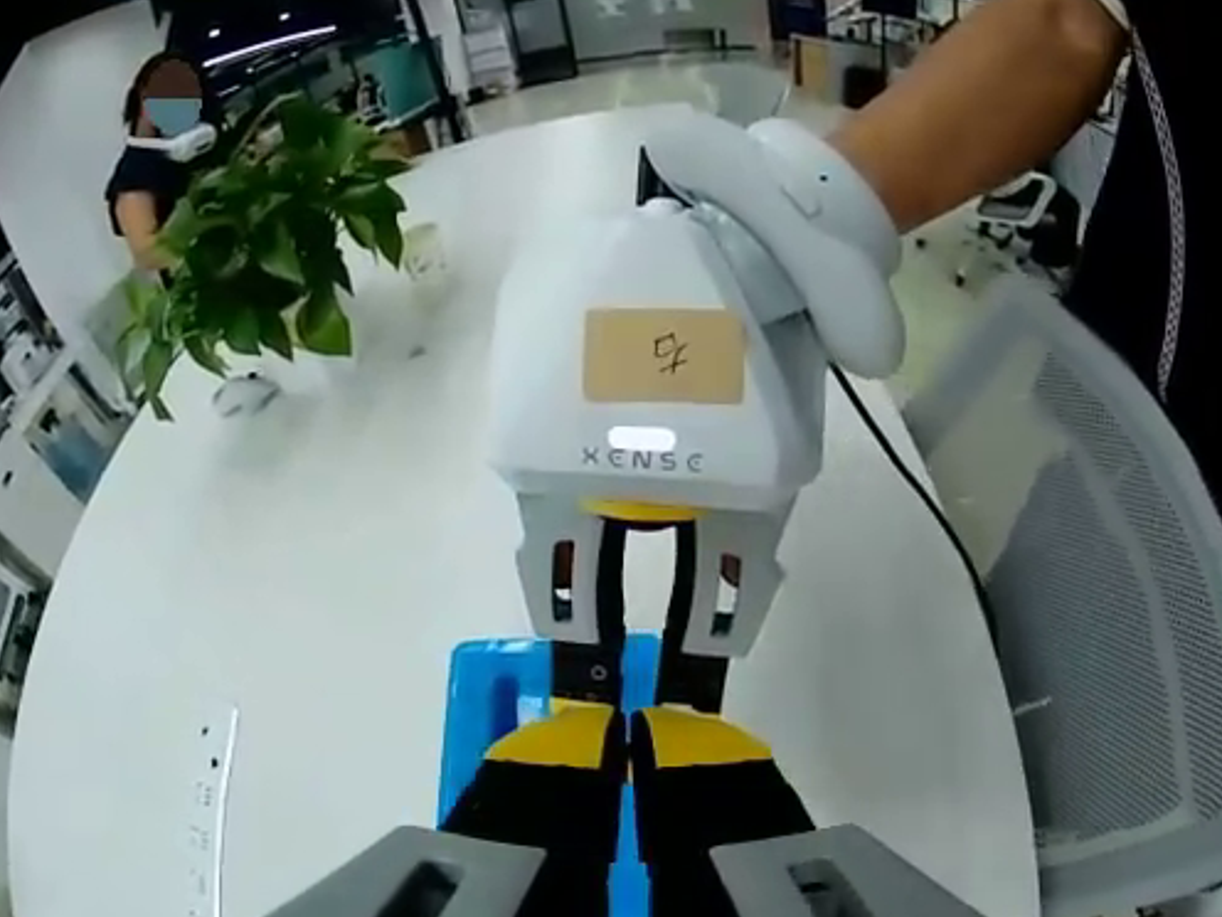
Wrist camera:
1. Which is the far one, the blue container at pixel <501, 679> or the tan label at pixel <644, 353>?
the blue container
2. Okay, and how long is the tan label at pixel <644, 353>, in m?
about 0.025 m
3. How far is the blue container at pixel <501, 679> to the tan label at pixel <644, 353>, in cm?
about 28.3 cm
